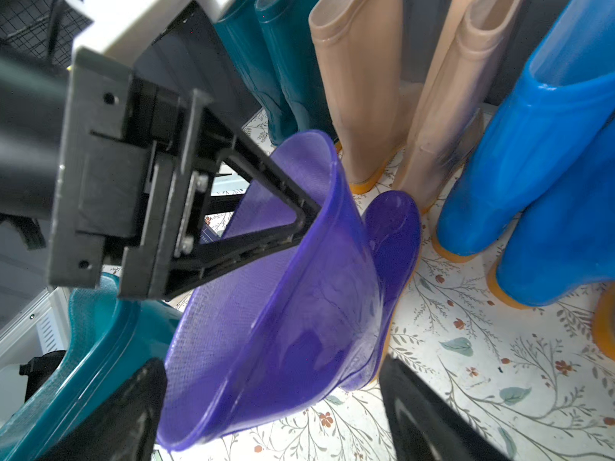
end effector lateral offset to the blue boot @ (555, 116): 159 mm right
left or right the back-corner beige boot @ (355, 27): right
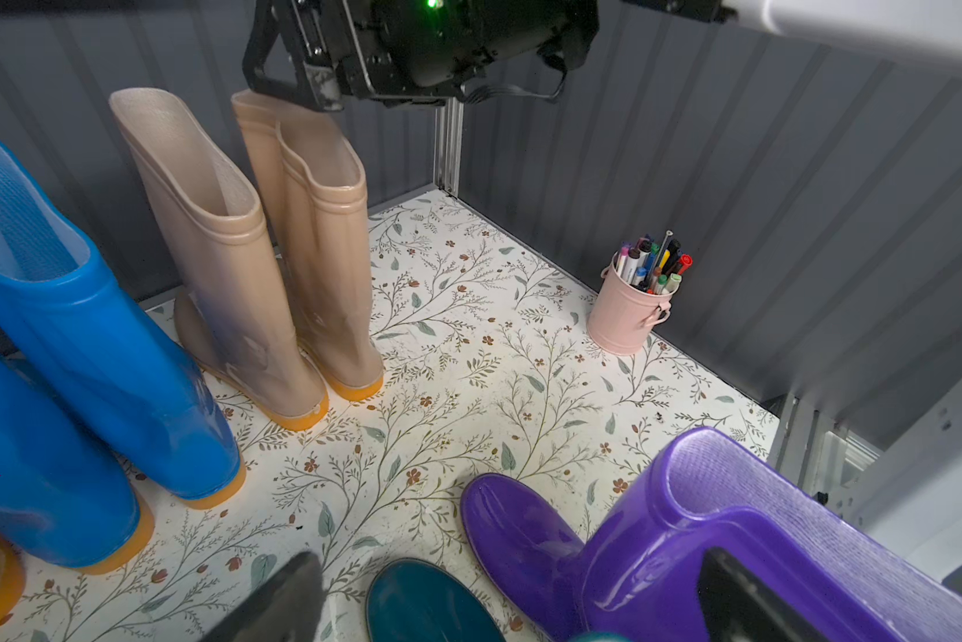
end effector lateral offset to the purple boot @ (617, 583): 62 mm right
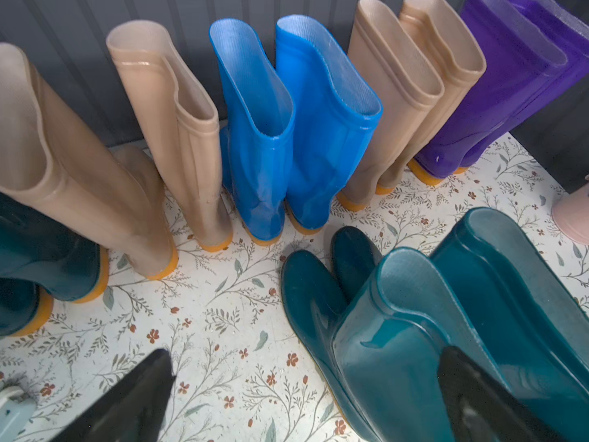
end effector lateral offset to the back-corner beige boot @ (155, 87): 152 mm left
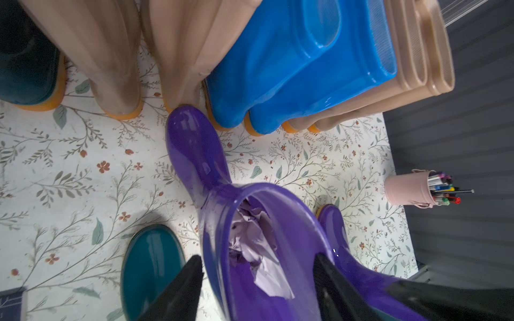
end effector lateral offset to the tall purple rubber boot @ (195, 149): 91 mm left
